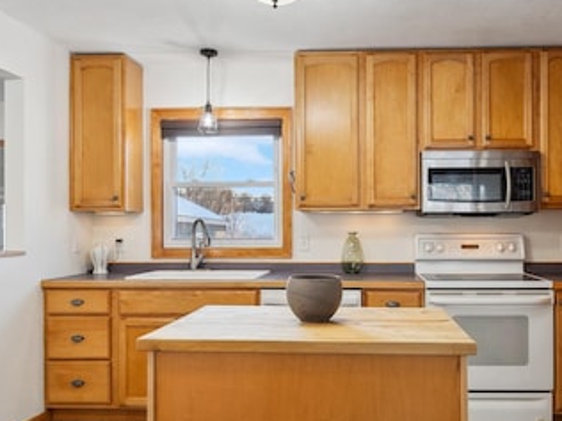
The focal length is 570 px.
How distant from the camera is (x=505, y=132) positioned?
349cm

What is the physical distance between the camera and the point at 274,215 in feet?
13.3

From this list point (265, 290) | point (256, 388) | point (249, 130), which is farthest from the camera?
point (249, 130)

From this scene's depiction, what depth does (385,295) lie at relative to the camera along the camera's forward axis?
329cm

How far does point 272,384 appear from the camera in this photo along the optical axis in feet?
4.96

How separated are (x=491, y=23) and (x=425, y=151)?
0.83 m

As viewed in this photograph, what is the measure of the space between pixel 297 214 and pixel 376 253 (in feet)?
2.01

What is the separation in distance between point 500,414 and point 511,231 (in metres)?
1.25

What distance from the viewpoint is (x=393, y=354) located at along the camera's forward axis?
1455mm

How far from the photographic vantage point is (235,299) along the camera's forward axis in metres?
3.38

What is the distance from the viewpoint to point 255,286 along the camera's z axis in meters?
3.35

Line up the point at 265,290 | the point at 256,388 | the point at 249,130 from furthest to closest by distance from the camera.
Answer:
the point at 249,130, the point at 265,290, the point at 256,388

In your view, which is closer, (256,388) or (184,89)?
(256,388)

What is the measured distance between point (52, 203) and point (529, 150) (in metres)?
2.99

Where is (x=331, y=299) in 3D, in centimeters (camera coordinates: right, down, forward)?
(16, 27, 170)

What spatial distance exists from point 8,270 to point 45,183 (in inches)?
23.4

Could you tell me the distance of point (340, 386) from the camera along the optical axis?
148 cm

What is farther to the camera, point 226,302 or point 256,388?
point 226,302

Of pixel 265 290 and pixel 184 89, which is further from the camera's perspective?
pixel 184 89

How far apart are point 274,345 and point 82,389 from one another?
2433 millimetres

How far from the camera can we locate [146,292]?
3.46 metres

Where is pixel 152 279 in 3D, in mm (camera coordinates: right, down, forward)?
(-770, 426, 3530)

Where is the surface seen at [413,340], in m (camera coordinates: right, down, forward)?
(0.35, 0.34, 1.46)
